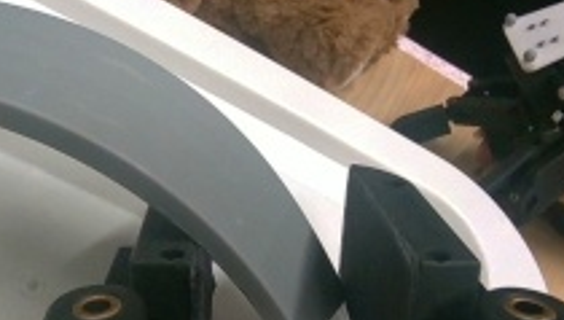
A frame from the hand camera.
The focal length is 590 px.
From where the picture was taken, the spot at pixel (479,168) is about 447mm away.
In this image, the depth of the spot at pixel (511,130) is roughly 406mm.
The camera is separated from the spot at pixel (533,143) by 369mm.
